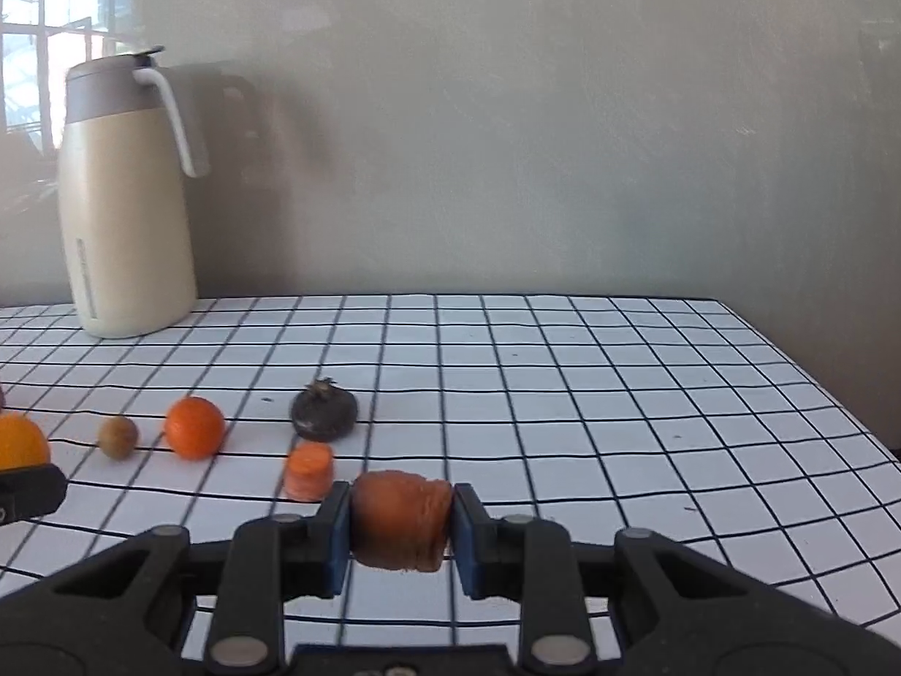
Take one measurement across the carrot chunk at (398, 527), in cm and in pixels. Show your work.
Physical size ≈ 2.5 cm
Edge pixels: (394, 570), (405, 471)
Size in the image = sqrt((405 - 394)^2 + (570 - 471)^2) = 100 px
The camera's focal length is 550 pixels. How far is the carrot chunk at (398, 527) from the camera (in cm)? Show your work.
Distance = focal length * physical size / size in the image = 550 * 2.5 / 100 = 13.8 cm
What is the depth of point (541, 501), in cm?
29.1
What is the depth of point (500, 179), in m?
0.56
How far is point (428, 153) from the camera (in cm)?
54.9
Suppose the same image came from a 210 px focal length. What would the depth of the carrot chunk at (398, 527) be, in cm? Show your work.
Distance = focal length * physical size / size in the image = 210 * 2.5 / 100 = 5.2 cm
